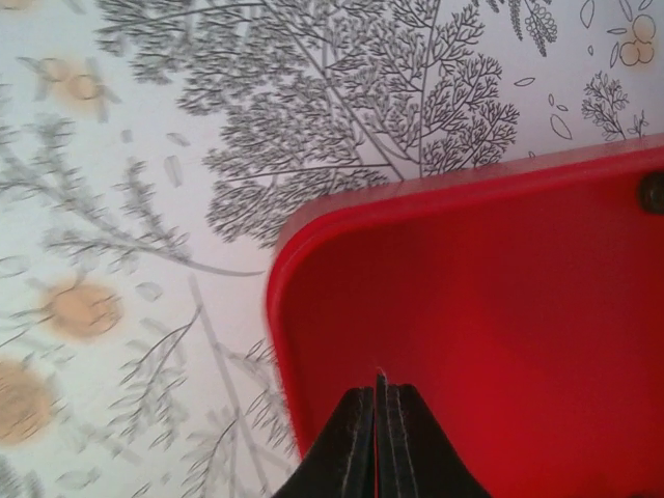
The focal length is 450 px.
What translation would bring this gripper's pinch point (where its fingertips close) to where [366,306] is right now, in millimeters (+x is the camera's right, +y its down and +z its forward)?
(0, -15, 55)

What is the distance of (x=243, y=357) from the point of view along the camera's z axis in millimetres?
154

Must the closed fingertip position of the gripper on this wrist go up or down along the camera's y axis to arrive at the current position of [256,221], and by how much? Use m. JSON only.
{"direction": "up", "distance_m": 0.044}

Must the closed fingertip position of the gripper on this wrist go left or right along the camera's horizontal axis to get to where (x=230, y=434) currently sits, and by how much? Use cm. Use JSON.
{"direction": "left", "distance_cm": 4.6}

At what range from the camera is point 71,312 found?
147 mm

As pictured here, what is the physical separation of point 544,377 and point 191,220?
13.9 centimetres

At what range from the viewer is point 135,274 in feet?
0.479

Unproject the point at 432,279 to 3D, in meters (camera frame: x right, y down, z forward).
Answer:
(0.034, 0.010, 0.149)

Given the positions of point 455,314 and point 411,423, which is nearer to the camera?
point 411,423

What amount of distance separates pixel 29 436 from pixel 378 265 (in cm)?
12.6

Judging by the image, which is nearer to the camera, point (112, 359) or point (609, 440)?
point (112, 359)

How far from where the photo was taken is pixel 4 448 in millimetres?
152

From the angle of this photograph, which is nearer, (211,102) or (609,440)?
(211,102)

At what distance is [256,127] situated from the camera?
141 mm

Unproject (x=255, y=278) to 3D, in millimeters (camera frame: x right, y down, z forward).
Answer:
(-25, 10, 149)

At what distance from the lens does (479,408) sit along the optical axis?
0.162 metres

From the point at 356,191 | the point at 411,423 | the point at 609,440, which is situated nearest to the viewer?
the point at 411,423

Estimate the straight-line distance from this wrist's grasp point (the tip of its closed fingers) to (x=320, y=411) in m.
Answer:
0.065

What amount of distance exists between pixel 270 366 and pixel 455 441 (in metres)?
0.076

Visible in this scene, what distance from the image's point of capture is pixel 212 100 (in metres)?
0.139

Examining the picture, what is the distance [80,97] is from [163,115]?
0.023 meters

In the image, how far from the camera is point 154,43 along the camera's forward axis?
0.135 meters

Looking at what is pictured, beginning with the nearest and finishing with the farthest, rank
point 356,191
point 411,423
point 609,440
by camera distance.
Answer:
1. point 411,423
2. point 356,191
3. point 609,440

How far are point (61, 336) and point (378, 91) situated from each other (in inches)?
4.98

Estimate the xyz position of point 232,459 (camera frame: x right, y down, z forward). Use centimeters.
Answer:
(-3.5, 7.4, 16.0)

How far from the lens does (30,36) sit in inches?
5.20
